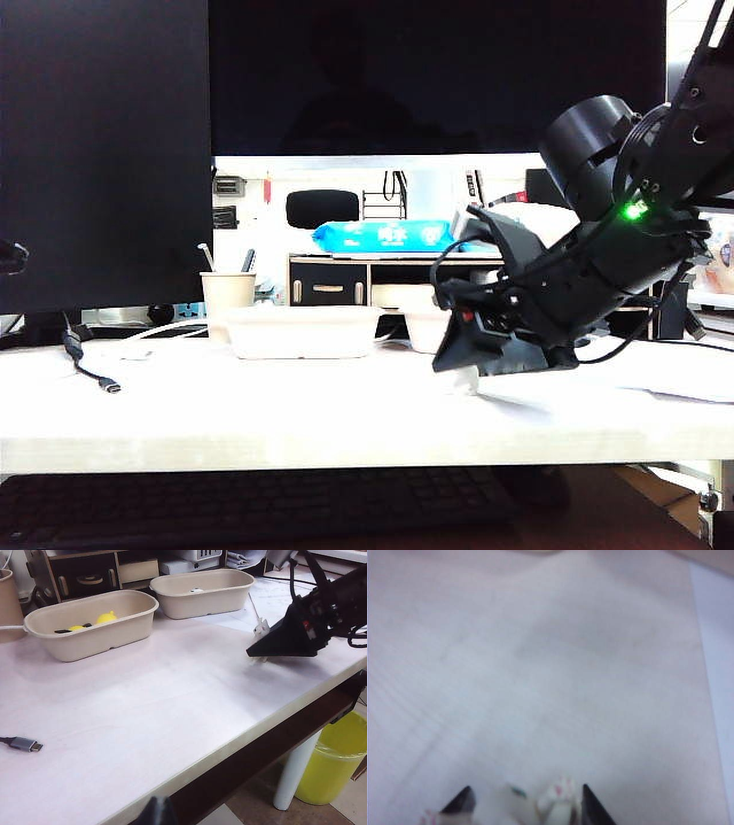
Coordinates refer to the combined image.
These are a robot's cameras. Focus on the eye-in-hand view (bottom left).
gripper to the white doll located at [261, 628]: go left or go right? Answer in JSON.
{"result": "right"}
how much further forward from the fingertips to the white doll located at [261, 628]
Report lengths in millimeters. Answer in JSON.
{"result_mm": 280}
